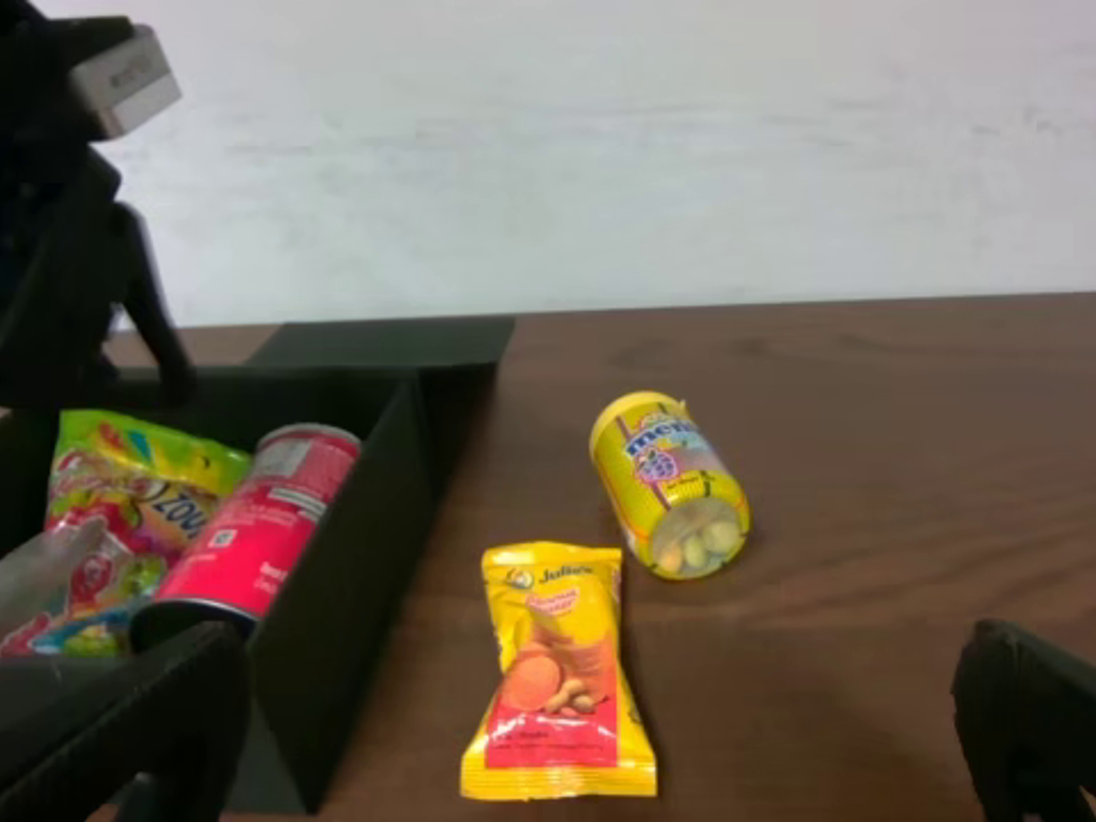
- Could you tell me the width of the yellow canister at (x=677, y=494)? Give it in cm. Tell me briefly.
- Just about 5.3 cm.
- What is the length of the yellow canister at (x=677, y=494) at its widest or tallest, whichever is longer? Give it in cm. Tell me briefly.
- Roughly 9.5 cm at its longest.
